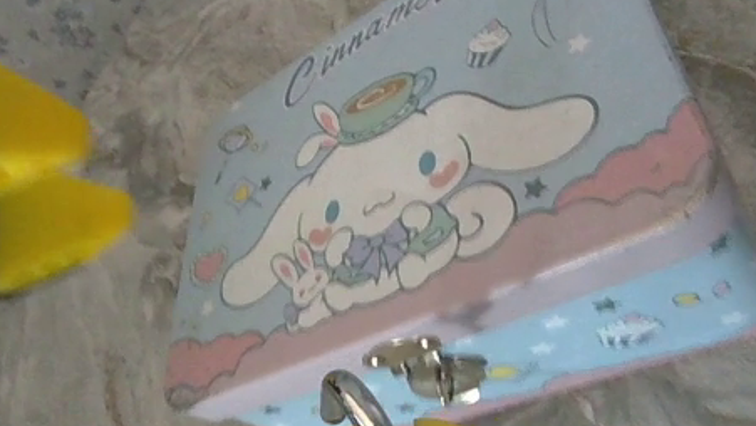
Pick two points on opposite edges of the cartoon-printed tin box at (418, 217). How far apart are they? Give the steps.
Actual span ≈ 14.1 cm
Opposite edges: (340, 33), (498, 405)
Apparent span = √((498 − 340)² + (405 − 33)²) = 404 px
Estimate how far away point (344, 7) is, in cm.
41.0
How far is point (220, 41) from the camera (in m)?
0.508
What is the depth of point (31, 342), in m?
0.464
